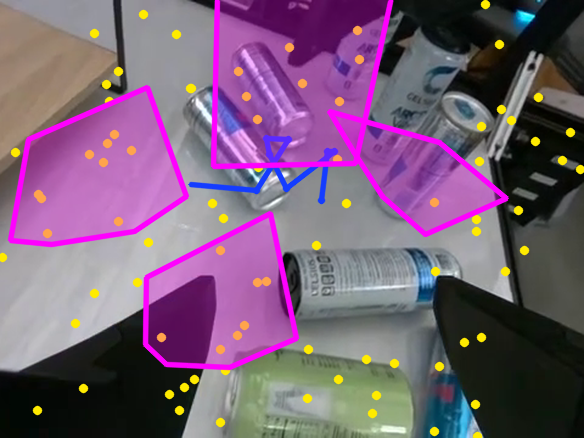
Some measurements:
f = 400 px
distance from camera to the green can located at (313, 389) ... 247 millimeters
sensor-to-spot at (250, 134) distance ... 391 millimeters
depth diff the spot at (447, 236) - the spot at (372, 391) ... 202 millimeters
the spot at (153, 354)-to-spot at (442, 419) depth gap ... 229 millimeters
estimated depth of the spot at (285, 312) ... 345 millimeters
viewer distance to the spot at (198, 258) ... 354 millimeters
